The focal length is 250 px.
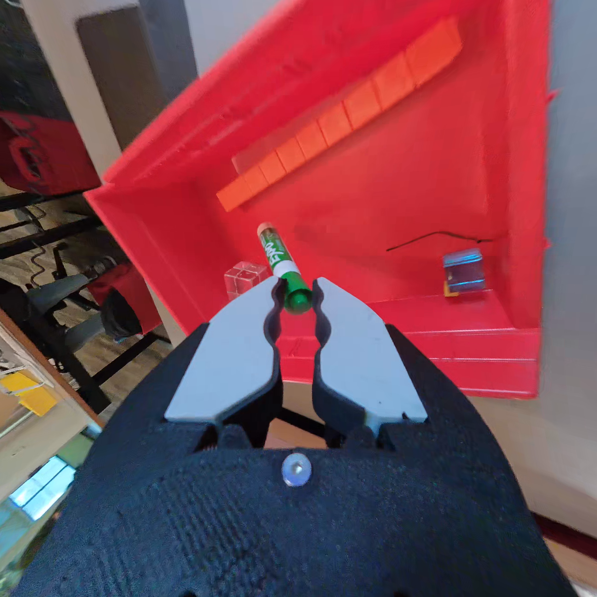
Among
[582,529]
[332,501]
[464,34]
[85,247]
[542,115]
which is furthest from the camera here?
[85,247]

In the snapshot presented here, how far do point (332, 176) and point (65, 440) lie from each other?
17.532 feet

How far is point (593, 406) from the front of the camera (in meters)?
0.236

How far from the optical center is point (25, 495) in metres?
4.007

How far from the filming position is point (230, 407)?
0.214 feet

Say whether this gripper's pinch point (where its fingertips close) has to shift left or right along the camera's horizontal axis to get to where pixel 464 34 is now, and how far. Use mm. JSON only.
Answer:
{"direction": "right", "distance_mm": 95}

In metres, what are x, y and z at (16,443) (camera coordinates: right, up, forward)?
(-3.944, -2.028, 3.509)

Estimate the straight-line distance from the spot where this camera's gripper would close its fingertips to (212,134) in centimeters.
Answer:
12.8

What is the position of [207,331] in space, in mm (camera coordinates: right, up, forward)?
(-33, -12, 90)

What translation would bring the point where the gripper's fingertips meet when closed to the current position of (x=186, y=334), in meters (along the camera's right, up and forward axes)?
(-0.116, -0.046, 0.117)

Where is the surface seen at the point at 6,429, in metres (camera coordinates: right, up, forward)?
(-4.129, -1.857, 3.548)

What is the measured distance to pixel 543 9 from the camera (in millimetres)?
102

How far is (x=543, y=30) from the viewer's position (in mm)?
105

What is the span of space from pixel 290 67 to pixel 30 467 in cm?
537.4

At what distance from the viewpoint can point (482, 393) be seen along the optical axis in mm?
155

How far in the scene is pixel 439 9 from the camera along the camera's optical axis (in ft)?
0.407

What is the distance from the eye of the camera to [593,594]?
0.978 ft

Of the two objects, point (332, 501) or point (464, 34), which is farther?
point (464, 34)

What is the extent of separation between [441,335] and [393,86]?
0.175 metres

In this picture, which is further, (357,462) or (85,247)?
(85,247)

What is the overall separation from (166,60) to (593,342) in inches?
17.20

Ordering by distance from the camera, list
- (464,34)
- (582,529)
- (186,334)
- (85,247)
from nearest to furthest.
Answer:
(464,34) < (186,334) < (582,529) < (85,247)

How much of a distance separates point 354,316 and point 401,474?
0.056 m

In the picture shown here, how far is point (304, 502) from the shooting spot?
0.149 feet

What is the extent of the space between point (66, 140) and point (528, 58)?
5.566ft

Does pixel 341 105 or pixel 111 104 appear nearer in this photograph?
pixel 341 105

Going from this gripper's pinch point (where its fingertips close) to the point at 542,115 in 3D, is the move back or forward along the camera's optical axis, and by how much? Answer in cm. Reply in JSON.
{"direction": "back", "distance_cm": 2.6}
